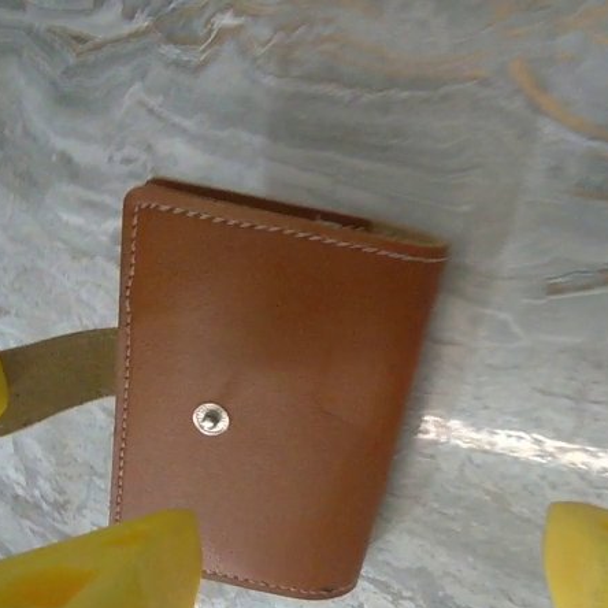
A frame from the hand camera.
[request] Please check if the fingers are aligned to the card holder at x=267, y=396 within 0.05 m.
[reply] Yes.
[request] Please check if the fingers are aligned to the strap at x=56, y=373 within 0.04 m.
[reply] No.
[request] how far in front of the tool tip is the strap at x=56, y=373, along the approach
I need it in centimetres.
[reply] 4.6 cm.
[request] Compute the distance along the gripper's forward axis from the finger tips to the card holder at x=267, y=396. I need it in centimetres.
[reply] 4.1 cm.
